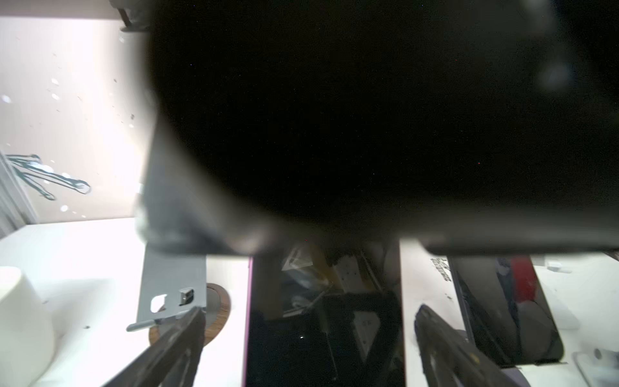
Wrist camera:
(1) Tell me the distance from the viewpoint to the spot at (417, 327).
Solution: 0.092 meters
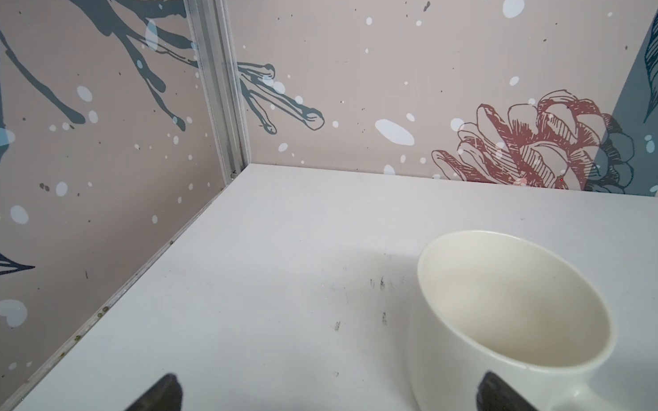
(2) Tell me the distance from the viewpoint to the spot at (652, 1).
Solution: 0.347 meters
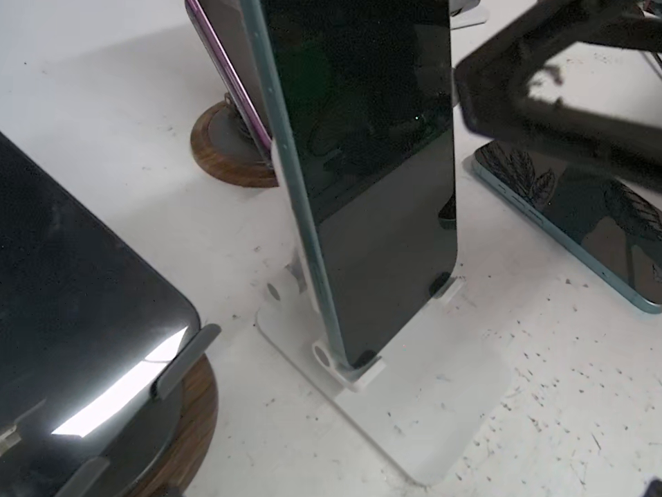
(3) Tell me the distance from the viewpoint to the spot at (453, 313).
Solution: 0.234 meters
